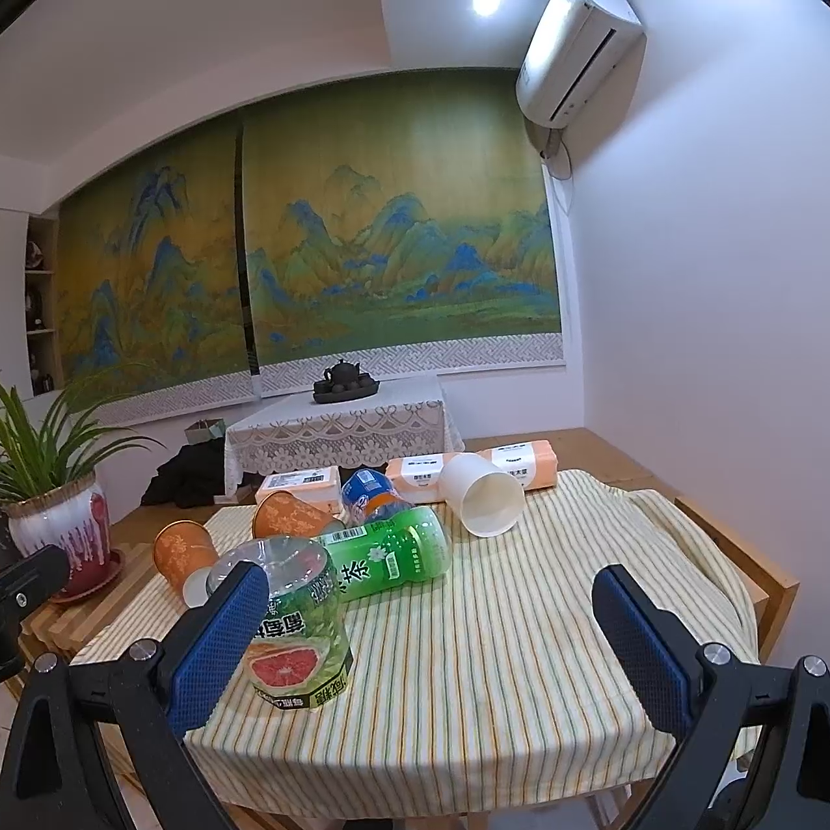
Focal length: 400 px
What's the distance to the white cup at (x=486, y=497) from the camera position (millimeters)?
It's about 421 mm away.
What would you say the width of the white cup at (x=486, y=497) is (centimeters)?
I'd estimate 6.6 cm.
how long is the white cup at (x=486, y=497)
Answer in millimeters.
I'd put the white cup at (x=486, y=497) at 106 mm.
